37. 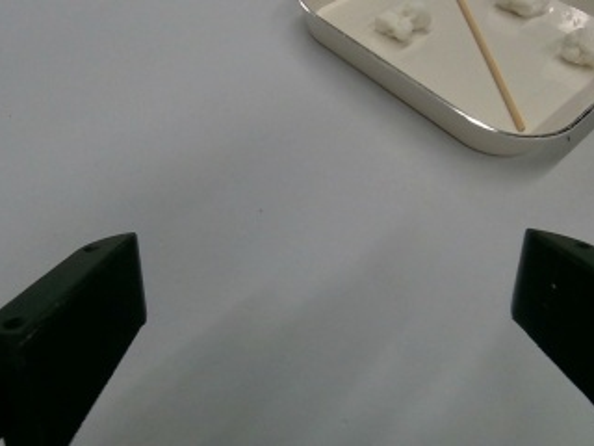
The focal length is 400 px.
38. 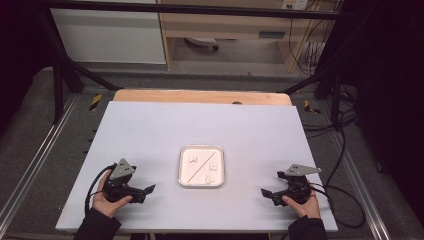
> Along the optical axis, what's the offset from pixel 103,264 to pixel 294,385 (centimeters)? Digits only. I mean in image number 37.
4.7
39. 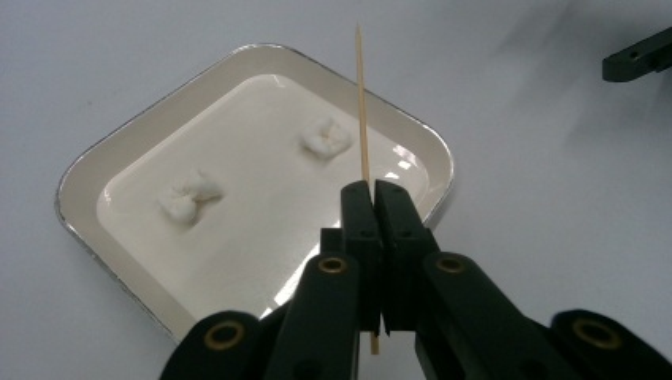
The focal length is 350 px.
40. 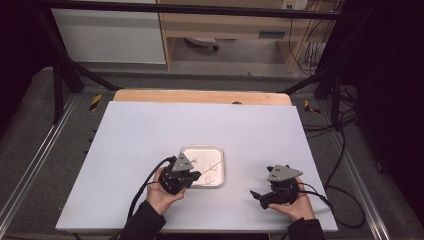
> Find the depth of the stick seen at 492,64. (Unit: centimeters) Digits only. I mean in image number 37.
20.4
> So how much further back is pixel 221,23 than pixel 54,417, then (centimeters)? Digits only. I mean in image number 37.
15.7
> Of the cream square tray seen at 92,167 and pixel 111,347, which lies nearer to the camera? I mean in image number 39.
pixel 111,347
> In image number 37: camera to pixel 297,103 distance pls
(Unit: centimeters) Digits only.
18.8
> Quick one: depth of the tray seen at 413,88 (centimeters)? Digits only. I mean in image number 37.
17.4
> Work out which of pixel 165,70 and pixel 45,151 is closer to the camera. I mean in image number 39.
pixel 45,151
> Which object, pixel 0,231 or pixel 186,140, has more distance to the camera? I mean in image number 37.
pixel 186,140
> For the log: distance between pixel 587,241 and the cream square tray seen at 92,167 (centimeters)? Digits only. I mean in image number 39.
25.0
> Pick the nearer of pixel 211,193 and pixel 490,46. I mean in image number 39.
pixel 211,193
